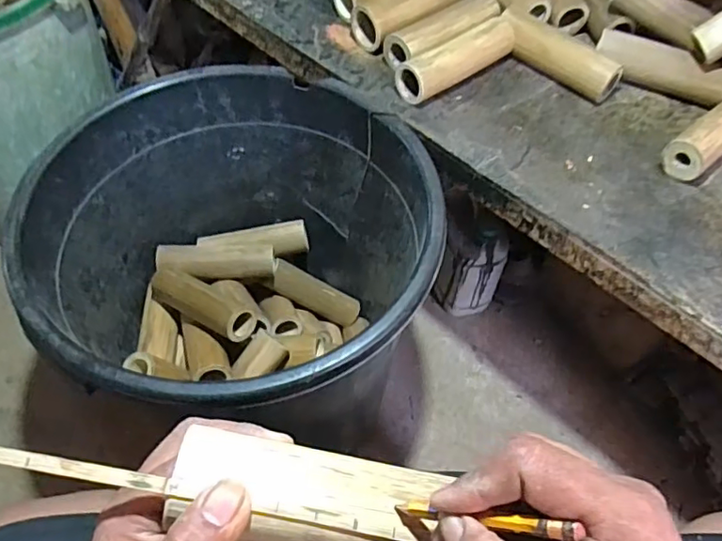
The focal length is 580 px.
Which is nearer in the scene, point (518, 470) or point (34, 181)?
point (518, 470)

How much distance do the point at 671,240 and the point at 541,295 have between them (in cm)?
50.5

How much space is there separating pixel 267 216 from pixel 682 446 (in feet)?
2.79

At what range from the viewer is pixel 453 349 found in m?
1.16

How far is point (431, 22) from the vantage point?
2.690ft

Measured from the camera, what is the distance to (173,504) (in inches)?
9.48

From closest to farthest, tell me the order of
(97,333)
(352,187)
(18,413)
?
(97,333) < (352,187) < (18,413)

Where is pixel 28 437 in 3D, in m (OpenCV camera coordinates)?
(-0.628, 0.320, 1.083)

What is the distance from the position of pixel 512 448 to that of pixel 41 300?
0.57 meters

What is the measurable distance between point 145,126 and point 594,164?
596 millimetres

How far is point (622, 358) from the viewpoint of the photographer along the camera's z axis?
42.86 inches

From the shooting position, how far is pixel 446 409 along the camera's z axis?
109.0cm

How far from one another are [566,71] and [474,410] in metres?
0.62

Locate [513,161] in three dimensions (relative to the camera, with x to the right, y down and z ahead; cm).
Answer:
(19.1, -13.3, 72.5)

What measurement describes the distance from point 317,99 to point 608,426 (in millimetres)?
791

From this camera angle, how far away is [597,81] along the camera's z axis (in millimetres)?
777

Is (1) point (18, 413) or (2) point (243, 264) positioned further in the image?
(1) point (18, 413)

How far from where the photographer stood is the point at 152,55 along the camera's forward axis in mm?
1414

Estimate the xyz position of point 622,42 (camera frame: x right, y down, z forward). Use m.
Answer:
(0.359, -0.308, 0.806)

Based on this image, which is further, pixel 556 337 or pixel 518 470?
pixel 556 337

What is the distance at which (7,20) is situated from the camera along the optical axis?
0.91 meters

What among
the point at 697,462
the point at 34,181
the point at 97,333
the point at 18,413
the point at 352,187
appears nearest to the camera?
the point at 34,181

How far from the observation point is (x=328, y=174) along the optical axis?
89.9 centimetres
